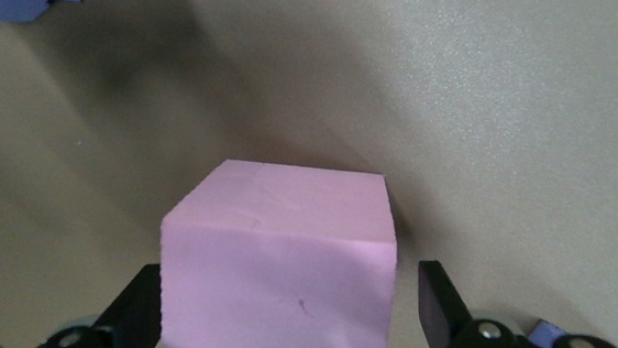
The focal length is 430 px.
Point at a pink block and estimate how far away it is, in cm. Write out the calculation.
Position in the image: (279, 251)
Edge pixels: (162, 269), (395, 269)
Size in pixels = 395 − 162 = 233 px
True size ≈ 6.0 cm
Distance from the camera = focal length × true size / size in pixels = 430 × 6.0 / 233 = 11.1 cm
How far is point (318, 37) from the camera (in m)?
0.16
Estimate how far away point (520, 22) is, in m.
0.15
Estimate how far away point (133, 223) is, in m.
0.17
